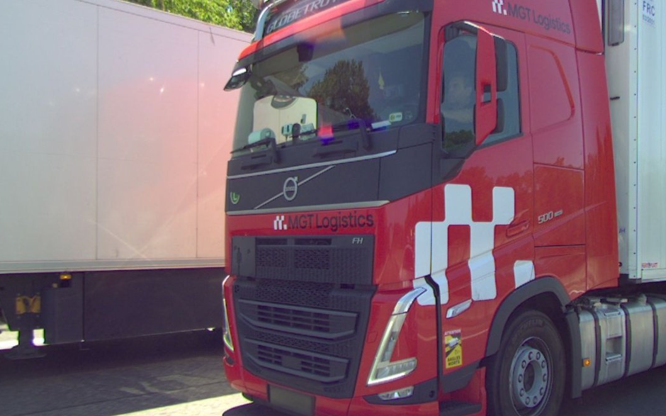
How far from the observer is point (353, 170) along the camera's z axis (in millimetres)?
4859

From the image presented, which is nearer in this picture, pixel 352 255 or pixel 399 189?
pixel 399 189

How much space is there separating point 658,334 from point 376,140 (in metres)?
3.59

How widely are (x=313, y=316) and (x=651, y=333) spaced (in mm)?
3352

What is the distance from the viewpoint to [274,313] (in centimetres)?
571

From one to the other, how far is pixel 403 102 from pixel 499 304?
2.67 meters

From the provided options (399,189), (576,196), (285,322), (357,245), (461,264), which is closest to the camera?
(461,264)

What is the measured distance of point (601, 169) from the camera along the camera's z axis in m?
5.39

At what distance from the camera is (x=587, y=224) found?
5.17 metres

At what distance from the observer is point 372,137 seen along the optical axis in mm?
4752

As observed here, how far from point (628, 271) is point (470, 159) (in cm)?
237

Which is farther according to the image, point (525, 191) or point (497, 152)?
point (525, 191)

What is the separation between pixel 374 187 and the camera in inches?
184

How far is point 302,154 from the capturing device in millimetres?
5423

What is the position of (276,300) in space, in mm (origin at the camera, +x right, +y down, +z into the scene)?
(-513, 811, 5652)

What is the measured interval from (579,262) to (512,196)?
106 cm

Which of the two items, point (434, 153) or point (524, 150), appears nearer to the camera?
point (434, 153)

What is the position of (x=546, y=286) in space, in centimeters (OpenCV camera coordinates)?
(160, 56, 465)

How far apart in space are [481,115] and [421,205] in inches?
36.1

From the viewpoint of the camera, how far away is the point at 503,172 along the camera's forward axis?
4.45 metres

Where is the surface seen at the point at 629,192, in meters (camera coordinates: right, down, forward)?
(2.66, -0.13, 5.63)

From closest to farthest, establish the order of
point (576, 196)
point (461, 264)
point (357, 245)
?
point (461, 264) < point (357, 245) < point (576, 196)

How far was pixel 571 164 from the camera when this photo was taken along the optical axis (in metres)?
5.02
